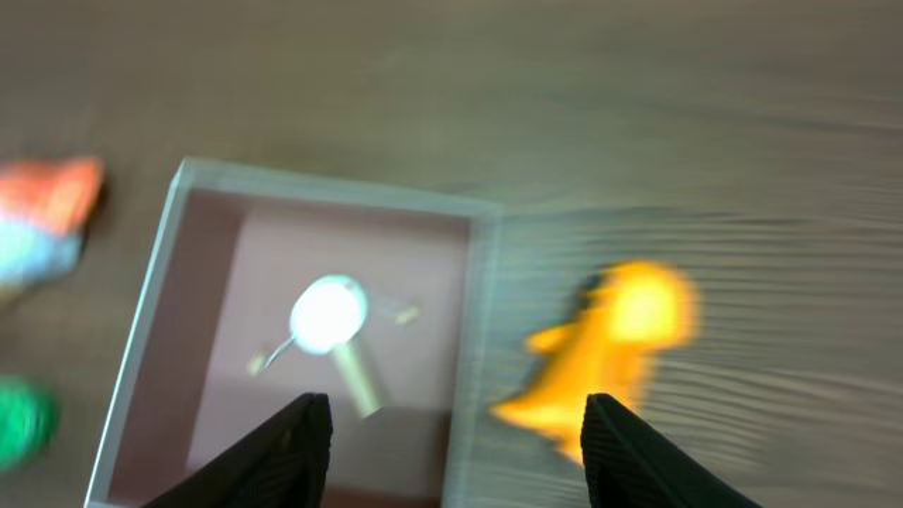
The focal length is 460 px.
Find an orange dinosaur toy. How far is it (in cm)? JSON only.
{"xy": [635, 322], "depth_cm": 28.7}
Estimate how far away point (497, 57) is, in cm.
38.9
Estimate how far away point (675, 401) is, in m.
0.329
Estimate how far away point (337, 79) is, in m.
0.388
